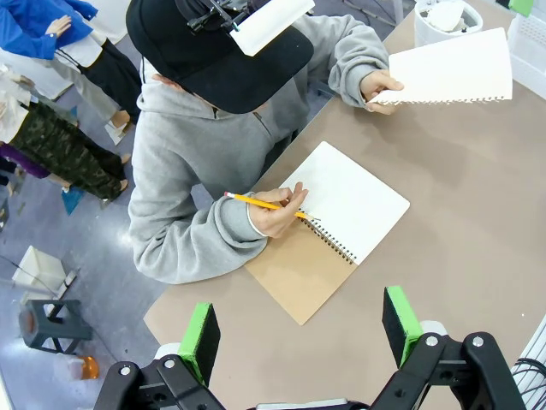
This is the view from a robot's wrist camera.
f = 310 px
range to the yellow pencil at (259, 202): 48.1 centimeters
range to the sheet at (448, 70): 34.2 centimeters
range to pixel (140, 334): 157.0 centimeters
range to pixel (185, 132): 52.1 centimeters
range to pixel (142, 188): 54.0 centimeters
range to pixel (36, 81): 254.3 centimeters
